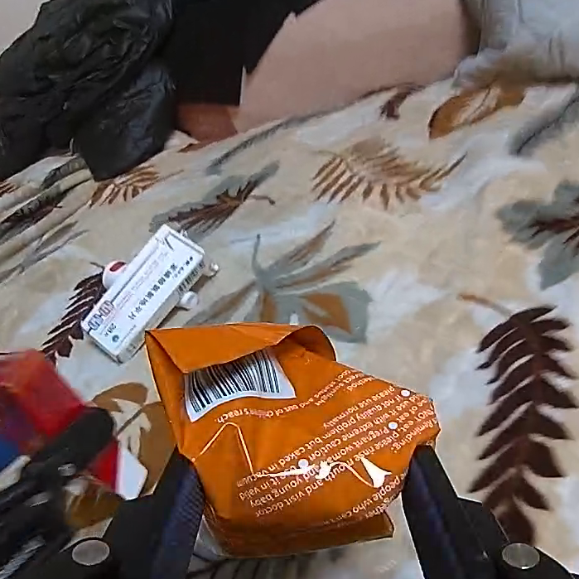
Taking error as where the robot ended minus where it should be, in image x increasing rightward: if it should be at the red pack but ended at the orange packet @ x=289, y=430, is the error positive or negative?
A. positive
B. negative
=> A. positive
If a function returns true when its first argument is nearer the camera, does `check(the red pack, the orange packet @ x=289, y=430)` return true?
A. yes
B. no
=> B. no
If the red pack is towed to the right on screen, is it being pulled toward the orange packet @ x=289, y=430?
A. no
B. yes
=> B. yes
